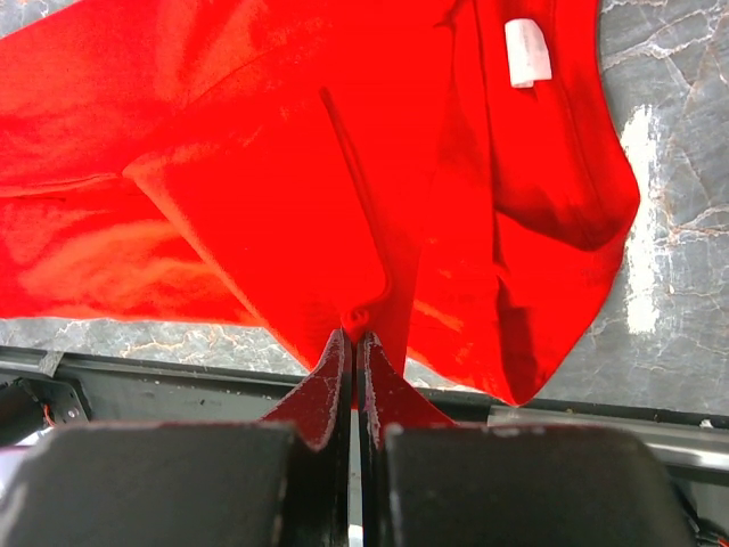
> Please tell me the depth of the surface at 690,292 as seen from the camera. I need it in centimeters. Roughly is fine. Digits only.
20
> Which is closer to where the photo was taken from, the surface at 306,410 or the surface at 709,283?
surface at 306,410
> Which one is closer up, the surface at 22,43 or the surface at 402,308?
surface at 402,308
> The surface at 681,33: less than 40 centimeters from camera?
yes
